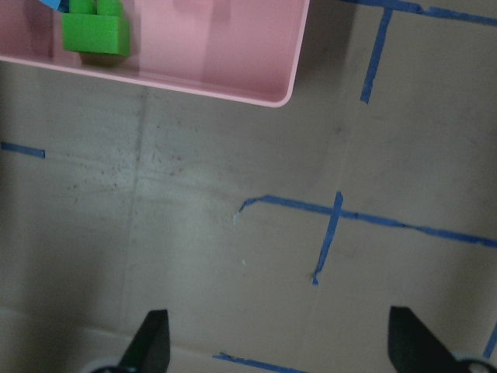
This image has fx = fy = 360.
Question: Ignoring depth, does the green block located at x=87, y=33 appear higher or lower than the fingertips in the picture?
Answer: higher

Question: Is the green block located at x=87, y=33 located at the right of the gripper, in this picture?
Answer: no

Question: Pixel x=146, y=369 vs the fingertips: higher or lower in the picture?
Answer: lower

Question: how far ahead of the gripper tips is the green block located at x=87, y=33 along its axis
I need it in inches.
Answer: 9.6

